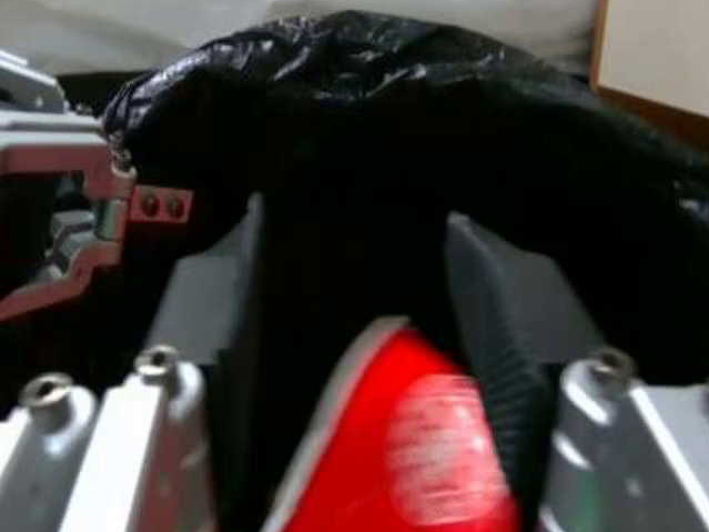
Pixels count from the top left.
### Judge whether the surface at (692, 79) lies more than 21 cm away from the camera.
yes

### Would you say the surface at (702, 51) is behind the surface at (623, 49), depth-wise, from the camera's view?
no

### Which is the more faraway one, the surface at (34, 51) or the surface at (570, 24)?
the surface at (570, 24)

### camera to the surface at (507, 1) distance pls
(in centimeters)
approximately 57.0 cm

### Give an estimate of the distance between the surface at (656, 18) and the surface at (692, 79). (in centimeters)
approximately 6.0 cm

### From the camera, how far is the surface at (656, 18) in centimeters?
approximately 52.6 cm

### how far between the surface at (702, 51) and the surface at (570, 24)
(in centimeters)
approximately 14.8 cm

### How distant is the surface at (507, 1) from the surface at (34, 51) in centimeters?
approximately 46.8 cm

